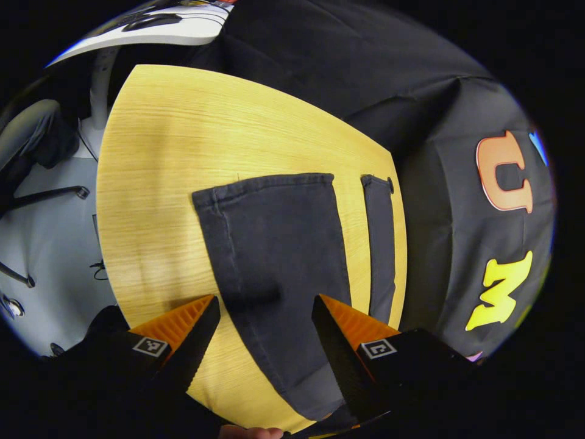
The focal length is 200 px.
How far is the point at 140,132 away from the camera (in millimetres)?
105

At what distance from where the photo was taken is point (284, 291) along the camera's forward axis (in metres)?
0.191

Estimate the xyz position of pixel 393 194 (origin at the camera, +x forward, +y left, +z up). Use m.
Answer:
(0.586, -0.342, 0.096)

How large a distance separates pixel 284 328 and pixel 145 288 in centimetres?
15.1

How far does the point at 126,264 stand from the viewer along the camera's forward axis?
95mm

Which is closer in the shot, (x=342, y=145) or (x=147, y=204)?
(x=147, y=204)

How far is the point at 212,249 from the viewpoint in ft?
0.475

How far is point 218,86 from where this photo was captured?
16.0cm

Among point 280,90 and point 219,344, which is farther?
point 280,90

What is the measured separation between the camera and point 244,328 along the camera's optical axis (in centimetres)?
15.5

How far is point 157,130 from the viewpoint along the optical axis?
0.116 m

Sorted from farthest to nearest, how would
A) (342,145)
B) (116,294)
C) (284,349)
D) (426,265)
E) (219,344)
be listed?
(426,265), (342,145), (284,349), (219,344), (116,294)

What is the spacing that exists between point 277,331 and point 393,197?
1.843ft

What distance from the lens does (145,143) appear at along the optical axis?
11.0cm

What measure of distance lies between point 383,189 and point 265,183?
36.7 centimetres

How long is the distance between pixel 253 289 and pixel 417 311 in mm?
841

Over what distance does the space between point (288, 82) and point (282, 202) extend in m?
0.751

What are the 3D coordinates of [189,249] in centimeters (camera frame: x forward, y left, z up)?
(13.2, 7.8, -2.6)

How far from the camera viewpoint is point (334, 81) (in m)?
0.582

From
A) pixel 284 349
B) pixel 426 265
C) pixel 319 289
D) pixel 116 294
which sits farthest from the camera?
pixel 426 265

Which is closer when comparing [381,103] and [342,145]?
[342,145]

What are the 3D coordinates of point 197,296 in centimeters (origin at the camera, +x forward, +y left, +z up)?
(13.1, 7.4, -7.0)

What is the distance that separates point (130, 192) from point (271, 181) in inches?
5.26
